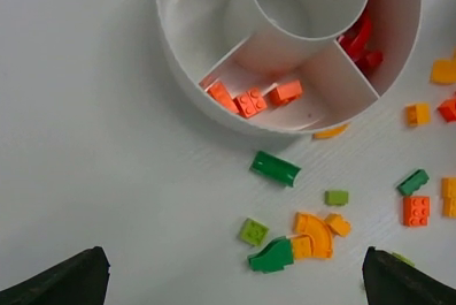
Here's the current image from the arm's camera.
To swap the small orange lego brick located at 416,207 and the curved orange lego located at 309,225, which way should someone at the camera slide the curved orange lego located at 309,225, right or left?
[A] left
[B] right
Answer: [B]
If someone wants to set a spoon beside the curved orange lego located at 309,225 on the same side as the gripper, which side, right or left, in the camera's view should they use?
[A] right
[B] left
Answer: [B]
